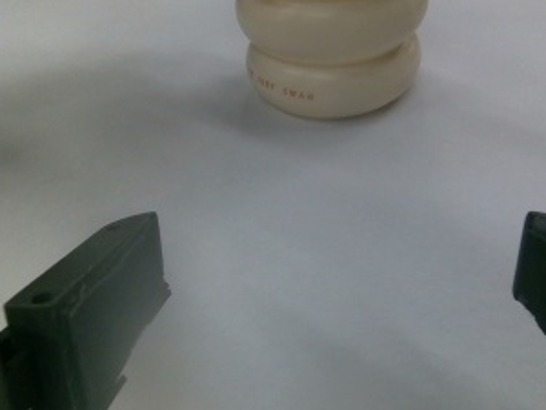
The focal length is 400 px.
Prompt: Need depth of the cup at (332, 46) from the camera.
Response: It's 184 mm away.

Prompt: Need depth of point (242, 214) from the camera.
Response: It's 182 mm away.

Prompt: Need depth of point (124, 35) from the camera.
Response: It's 338 mm away.

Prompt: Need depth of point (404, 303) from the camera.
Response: It's 140 mm away.

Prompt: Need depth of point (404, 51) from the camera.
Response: It's 203 mm away.

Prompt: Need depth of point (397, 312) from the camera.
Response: It's 138 mm away.

